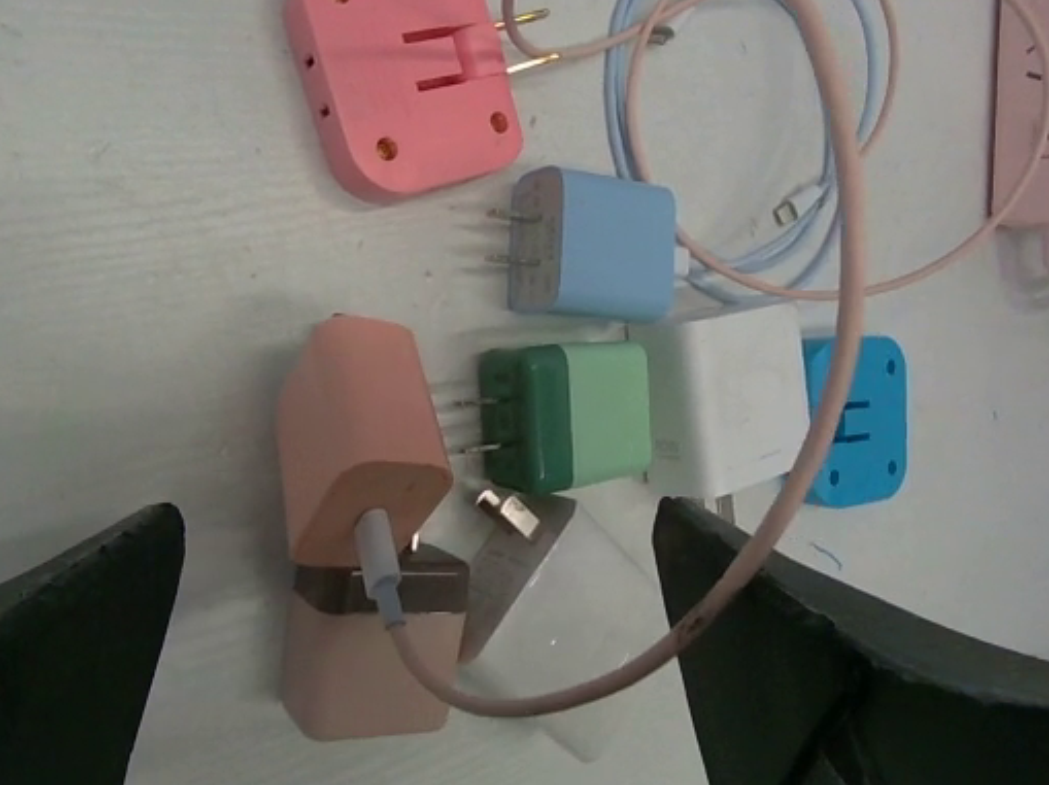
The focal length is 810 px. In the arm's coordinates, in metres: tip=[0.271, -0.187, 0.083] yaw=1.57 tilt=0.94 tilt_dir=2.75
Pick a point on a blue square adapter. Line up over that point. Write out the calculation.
Blue square adapter: at (590, 233)
Where the gripper would land: (370, 495)
Error right in the picture ≈ 0.073 m
Error up in the picture ≈ 0.066 m
Picture right, in the arm's axes = (cos(yaw), sin(yaw)) = (cos(1.57), sin(1.57)) = (0.001, 1.000)
Picture up, in the arm's axes = (-sin(yaw), cos(yaw)) = (-1.000, 0.001)
Move = error right × picture right + error up × picture up = 0.073 × (0.001, 1.000) + 0.066 × (-1.000, 0.001) = (-0.066, 0.073) m
New position = tip + move = (0.271, -0.187) + (-0.066, 0.073) = (0.205, -0.114) m
Length of the move = √((-0.066)² + 0.073²) = 0.098 m
Lined up before moving (within 0.02 m)? 0.098 ≥ 0.02, so no
